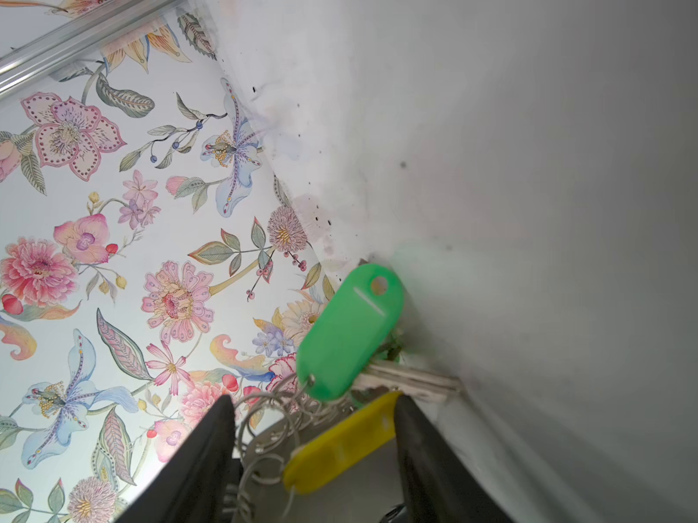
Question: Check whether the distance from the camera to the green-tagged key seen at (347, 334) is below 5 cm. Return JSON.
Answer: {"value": false}

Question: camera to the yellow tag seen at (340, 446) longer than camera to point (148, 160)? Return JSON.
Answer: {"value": false}

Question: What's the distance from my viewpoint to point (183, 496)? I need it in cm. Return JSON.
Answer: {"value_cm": 5.8}

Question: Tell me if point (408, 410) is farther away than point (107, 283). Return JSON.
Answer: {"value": false}

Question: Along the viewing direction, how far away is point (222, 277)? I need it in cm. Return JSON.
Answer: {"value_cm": 55.5}

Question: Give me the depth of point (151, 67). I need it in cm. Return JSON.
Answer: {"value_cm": 48.6}

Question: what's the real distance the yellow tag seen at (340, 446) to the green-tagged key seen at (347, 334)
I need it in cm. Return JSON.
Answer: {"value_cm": 3.3}

